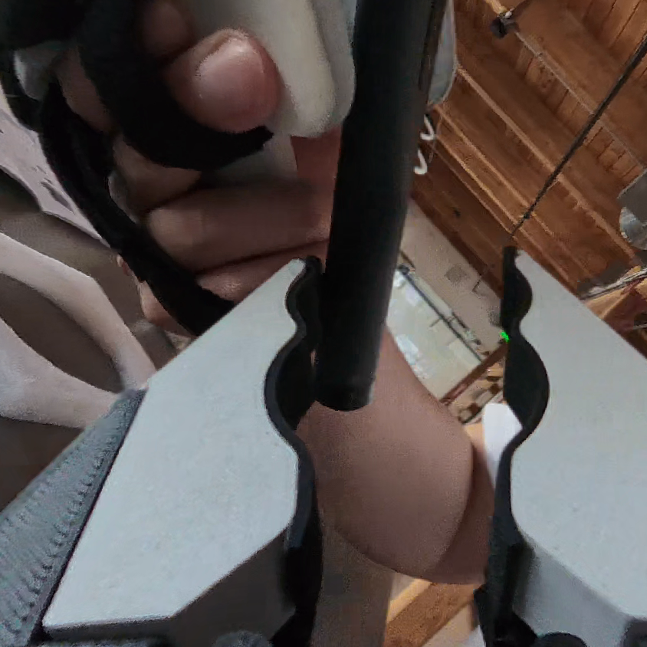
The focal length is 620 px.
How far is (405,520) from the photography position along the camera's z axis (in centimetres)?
34.2

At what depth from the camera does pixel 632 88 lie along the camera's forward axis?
365.8 cm

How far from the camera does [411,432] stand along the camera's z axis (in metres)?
0.329

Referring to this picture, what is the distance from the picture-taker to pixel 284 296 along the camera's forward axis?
0.386ft

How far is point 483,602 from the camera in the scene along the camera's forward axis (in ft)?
0.732

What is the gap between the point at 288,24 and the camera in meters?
0.108
